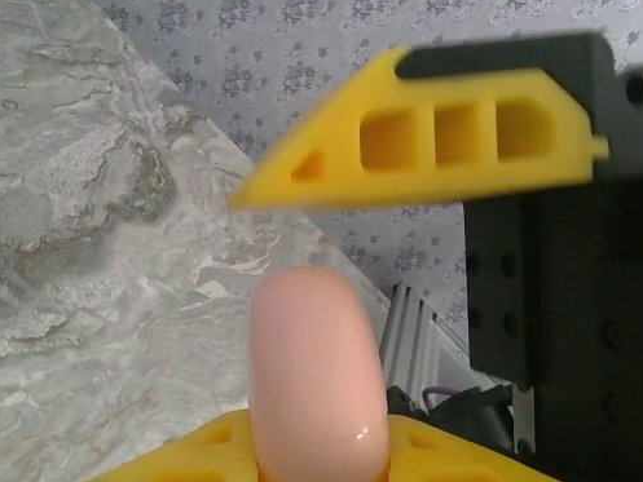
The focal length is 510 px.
[request] Which is farther out, the surface at [84, 379] or the rounded pale pink charging case at pixel [320, 387]?
[reply] the surface at [84, 379]
[request] Estimate the camera's range to the surface at [216, 317].
[reply] 45.5 centimeters
[request] 15 centimeters — is the surface at [58, 261] closer than that to the camera?
[reply] no
[request] What's the depth to the surface at [230, 177]?
[reply] 59.7 centimeters
[request] The surface at [39, 52] nearer to the lens than the surface at [179, 375]?
[reply] no
[request] What is the distance between the camera and the surface at [238, 256]?
[reply] 52.5 centimeters
